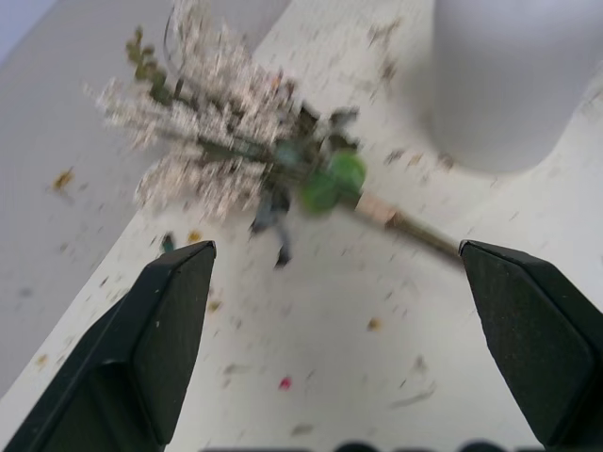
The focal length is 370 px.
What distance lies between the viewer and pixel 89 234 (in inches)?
11.94

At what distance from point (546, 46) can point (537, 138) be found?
0.064 m

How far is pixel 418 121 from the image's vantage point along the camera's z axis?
0.846ft

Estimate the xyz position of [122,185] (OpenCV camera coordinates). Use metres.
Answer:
(-0.154, -0.037, 0.316)

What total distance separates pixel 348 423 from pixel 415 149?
0.569 ft

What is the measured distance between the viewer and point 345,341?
210mm

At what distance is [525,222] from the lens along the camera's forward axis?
209 millimetres

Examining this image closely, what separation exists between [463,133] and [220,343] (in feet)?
0.619

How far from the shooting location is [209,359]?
227mm

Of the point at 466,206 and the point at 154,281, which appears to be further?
the point at 466,206

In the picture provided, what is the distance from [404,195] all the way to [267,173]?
88 mm

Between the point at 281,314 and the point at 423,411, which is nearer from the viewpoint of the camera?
the point at 423,411

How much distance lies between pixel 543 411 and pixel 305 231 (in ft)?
0.608

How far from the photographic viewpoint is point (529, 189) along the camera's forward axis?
0.709ft

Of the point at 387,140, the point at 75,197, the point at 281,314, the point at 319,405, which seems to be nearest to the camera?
the point at 319,405

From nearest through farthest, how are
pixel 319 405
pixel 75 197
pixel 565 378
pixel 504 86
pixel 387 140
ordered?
pixel 565 378, pixel 504 86, pixel 319 405, pixel 387 140, pixel 75 197

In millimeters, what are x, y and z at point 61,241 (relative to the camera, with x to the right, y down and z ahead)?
(-202, 11, 309)

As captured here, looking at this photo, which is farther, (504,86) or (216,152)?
(216,152)

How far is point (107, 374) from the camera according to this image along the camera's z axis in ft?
0.190

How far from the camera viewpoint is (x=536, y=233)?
20.5 centimetres

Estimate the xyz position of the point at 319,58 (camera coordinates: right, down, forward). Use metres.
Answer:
(0.015, -0.144, 0.315)

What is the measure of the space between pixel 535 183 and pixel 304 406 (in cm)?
18.5

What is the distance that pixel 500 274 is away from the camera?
0.083 metres
